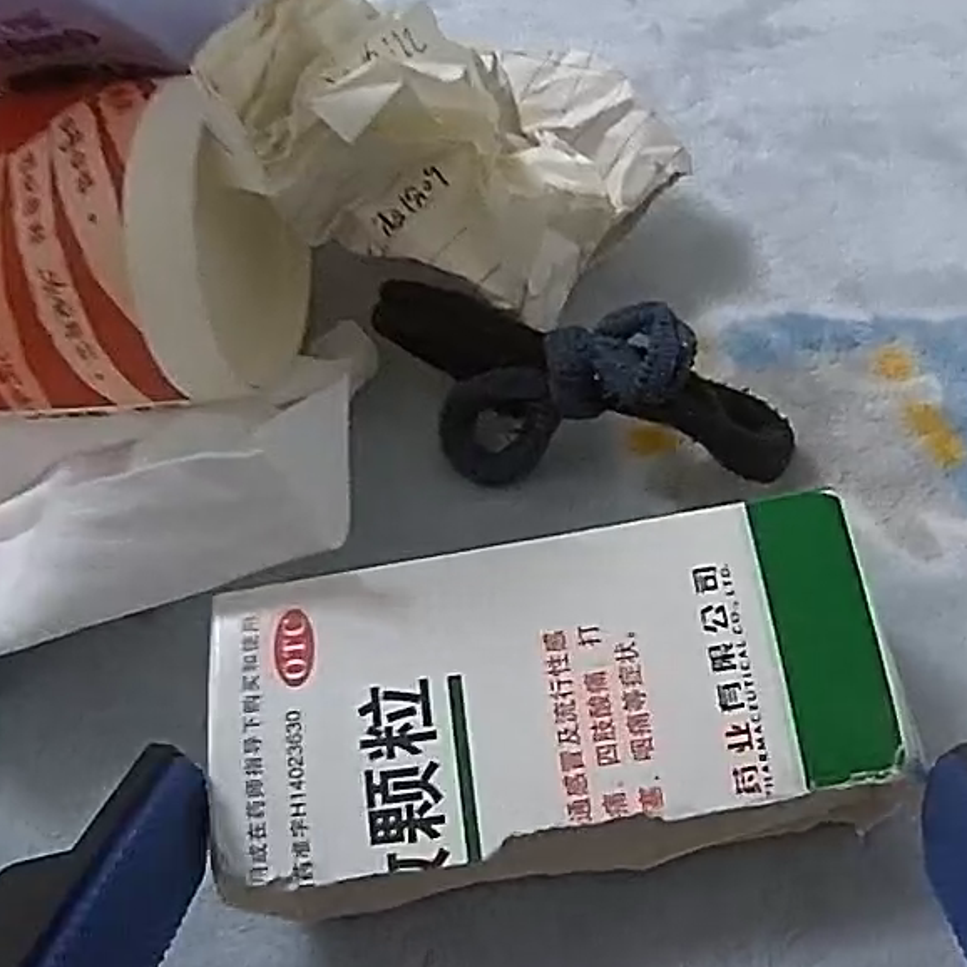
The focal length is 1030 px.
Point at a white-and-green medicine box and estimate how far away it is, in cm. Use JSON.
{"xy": [562, 695], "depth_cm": 11.2}
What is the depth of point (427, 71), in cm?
14.1
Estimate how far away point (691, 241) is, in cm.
18.9
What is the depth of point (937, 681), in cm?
13.5
